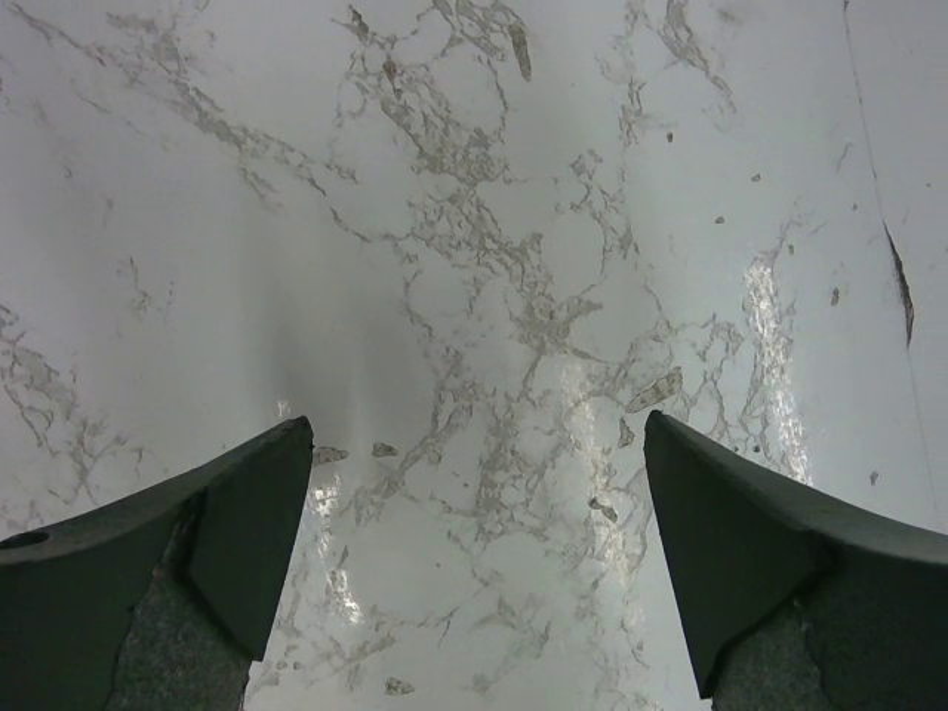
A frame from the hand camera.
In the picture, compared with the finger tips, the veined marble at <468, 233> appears higher.
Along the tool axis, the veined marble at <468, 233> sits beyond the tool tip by 88 mm.
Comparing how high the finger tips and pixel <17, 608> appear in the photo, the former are higher.
